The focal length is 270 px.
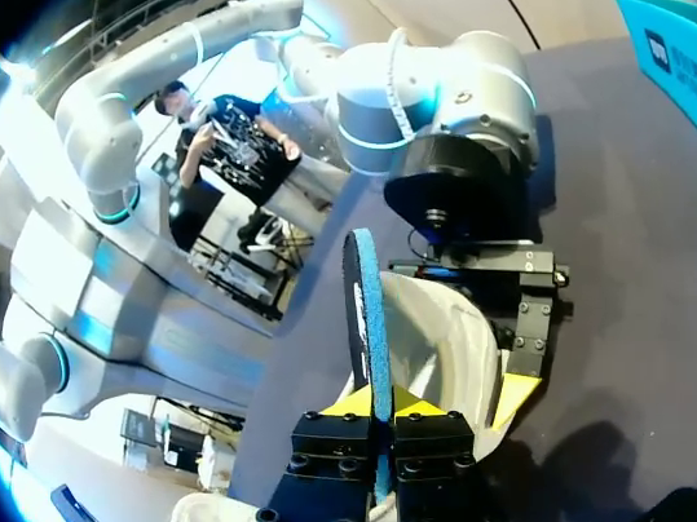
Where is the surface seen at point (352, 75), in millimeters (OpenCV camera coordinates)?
(-3, -184, 224)

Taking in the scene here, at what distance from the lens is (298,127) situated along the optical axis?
2.191 metres

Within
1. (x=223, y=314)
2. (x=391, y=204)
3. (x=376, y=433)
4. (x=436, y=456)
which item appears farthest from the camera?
(x=223, y=314)

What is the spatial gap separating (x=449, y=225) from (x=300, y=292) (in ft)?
1.143

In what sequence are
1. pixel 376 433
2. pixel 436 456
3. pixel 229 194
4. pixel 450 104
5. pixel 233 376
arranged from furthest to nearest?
pixel 229 194
pixel 233 376
pixel 450 104
pixel 376 433
pixel 436 456

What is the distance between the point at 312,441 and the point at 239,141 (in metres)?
1.501

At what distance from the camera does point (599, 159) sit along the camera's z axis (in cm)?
17.3

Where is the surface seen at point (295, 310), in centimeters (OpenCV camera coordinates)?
(-8.8, 8.0, 43.6)

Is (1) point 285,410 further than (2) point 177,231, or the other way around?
(2) point 177,231

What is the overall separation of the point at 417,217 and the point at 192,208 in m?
2.628

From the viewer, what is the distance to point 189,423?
6.646 feet

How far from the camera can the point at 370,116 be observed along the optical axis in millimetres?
250

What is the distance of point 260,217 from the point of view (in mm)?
2333

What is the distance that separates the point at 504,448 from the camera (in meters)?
0.127

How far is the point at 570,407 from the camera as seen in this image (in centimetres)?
11.0

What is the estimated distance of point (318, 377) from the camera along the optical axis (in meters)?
0.307

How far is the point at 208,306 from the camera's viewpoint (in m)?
0.677

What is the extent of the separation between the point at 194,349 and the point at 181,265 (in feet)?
0.707

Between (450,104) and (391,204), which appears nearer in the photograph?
(391,204)

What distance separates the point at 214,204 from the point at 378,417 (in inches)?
104.32

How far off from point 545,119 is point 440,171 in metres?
0.296

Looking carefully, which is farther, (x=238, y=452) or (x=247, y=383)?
(x=247, y=383)

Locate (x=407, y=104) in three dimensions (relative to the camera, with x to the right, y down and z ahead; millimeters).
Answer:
(52, -153, 226)
